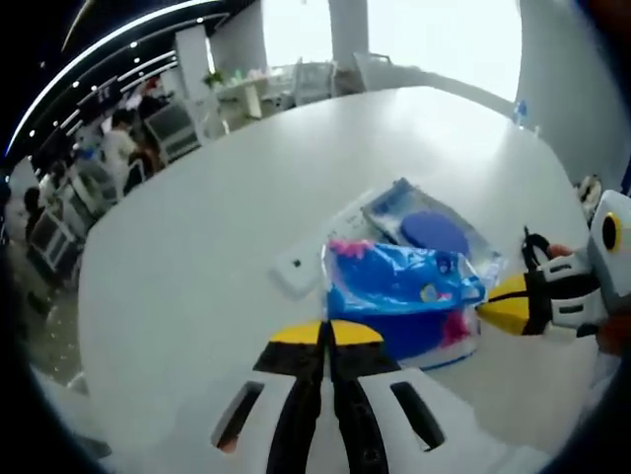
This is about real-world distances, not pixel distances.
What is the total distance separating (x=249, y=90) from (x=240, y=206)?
11.110 feet

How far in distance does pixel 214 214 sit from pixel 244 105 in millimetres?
3739

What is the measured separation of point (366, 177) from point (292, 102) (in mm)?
2065

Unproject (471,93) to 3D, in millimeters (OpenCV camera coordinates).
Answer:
(1397, -1304, 1282)

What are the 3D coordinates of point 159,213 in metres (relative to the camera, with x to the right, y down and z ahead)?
(-0.362, -0.038, 0.353)

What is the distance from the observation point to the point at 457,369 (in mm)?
150

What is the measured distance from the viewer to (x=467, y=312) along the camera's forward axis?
12.7cm

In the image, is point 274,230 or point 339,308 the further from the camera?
point 274,230

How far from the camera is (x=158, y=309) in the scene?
8.27 inches

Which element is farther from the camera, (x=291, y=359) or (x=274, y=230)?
(x=274, y=230)

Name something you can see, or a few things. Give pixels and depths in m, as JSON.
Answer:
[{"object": "bag", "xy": [435, 233], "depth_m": 0.258}, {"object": "blue tissue pack", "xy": [399, 294], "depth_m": 0.129}, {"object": "white table", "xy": [197, 237], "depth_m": 0.297}, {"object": "white power strip", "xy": [298, 273], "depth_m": 0.248}]

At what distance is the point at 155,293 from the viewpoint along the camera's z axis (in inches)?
8.94

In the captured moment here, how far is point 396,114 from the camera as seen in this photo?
656mm

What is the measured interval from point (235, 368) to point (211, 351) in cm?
3.6

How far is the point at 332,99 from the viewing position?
826 millimetres

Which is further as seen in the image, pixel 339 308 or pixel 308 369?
pixel 339 308

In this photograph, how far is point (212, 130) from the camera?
1755mm

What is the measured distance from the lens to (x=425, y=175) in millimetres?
376
